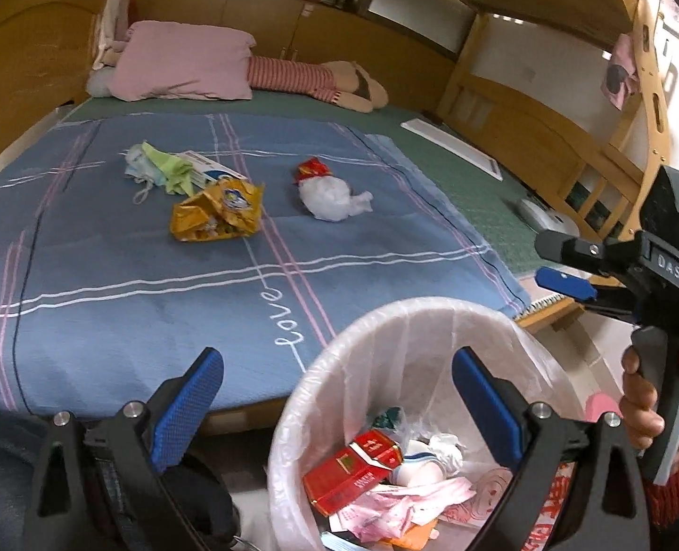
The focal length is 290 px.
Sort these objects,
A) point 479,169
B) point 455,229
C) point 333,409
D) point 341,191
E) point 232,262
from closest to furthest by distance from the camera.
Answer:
point 333,409, point 232,262, point 341,191, point 455,229, point 479,169

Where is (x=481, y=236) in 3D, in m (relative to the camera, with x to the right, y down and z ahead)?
(0.297, -0.081, 0.551)

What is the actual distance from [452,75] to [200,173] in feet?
6.161

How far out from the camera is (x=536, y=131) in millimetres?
1092

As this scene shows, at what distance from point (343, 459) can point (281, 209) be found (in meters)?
0.321

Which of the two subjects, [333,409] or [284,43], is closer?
[333,409]

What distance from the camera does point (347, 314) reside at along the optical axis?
0.991 feet

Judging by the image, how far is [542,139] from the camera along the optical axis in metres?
1.072

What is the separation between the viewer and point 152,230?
0.947ft

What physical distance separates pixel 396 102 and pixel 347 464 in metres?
1.870

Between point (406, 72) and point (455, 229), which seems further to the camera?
point (406, 72)

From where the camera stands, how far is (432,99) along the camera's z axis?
1.617m

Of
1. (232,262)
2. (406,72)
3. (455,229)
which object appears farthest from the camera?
(406,72)

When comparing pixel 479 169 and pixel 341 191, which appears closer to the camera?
pixel 341 191

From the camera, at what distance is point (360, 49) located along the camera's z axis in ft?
4.035

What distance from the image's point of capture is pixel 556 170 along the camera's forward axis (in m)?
1.037

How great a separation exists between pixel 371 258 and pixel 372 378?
0.181m

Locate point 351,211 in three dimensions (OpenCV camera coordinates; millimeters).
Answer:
(17, -92, 414)

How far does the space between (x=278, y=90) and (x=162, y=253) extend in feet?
3.252

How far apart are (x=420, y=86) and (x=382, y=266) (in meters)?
1.715

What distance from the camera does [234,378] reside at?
0.218 m

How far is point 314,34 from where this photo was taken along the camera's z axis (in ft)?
3.590

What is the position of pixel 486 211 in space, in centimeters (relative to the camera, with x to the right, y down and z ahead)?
(39.5, -16.9, 69.4)
